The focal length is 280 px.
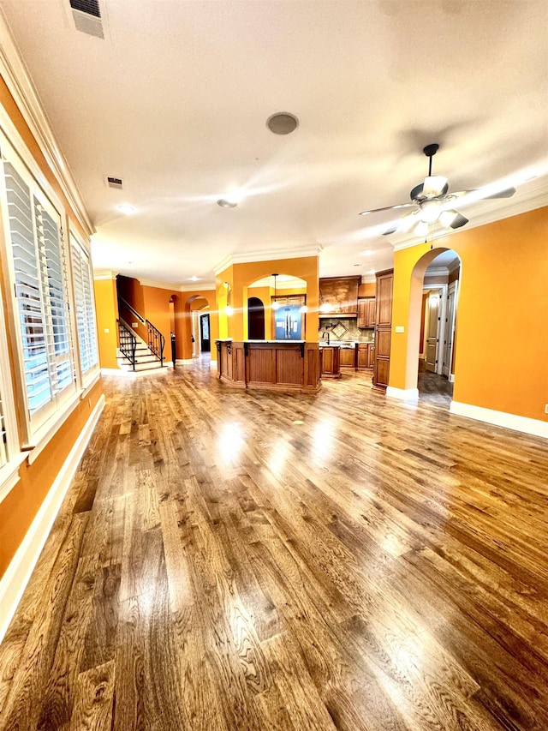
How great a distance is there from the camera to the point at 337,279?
9094mm

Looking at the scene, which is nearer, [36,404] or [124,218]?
[36,404]

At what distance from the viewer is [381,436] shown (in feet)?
11.3

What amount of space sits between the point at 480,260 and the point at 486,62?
108 inches

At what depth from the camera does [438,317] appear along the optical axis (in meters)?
7.90

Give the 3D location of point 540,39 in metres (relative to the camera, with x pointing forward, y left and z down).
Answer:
(1.62, -1.54, -1.88)

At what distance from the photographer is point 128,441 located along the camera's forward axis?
3.36 meters

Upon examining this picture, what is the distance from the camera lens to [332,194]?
3.42 metres

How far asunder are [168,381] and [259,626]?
6.70 m

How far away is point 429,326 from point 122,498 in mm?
9616

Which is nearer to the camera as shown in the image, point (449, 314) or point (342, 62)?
point (342, 62)

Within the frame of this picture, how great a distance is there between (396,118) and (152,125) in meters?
1.93

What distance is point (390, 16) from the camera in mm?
1478

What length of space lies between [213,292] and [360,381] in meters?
6.58

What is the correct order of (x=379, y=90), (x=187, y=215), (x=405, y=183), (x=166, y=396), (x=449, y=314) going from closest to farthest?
(x=379, y=90) → (x=405, y=183) → (x=187, y=215) → (x=166, y=396) → (x=449, y=314)

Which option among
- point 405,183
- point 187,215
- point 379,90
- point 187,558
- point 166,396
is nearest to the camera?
point 187,558

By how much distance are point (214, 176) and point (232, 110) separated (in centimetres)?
95

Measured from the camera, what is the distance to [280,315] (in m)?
10.1

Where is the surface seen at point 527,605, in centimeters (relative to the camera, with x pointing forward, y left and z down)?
(133, -120, 114)

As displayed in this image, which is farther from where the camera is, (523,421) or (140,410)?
(140,410)

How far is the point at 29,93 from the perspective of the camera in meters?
1.88

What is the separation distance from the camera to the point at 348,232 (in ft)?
15.9

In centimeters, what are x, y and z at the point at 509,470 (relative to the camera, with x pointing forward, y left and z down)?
(262, -220, 98)
